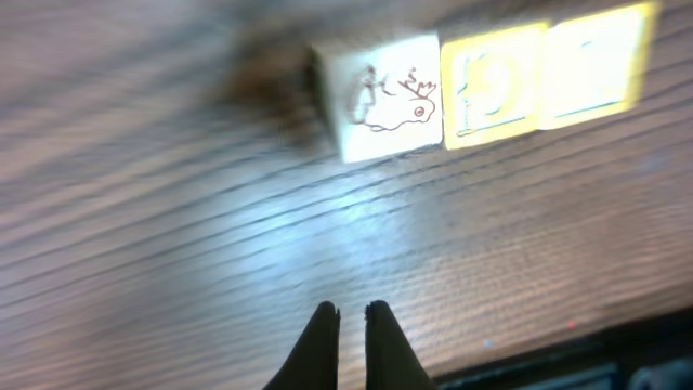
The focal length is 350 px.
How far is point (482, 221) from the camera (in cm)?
15.8
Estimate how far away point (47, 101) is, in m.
0.108
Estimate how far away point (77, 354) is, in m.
0.153
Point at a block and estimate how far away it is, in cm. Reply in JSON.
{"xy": [379, 79], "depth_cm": 9.3}
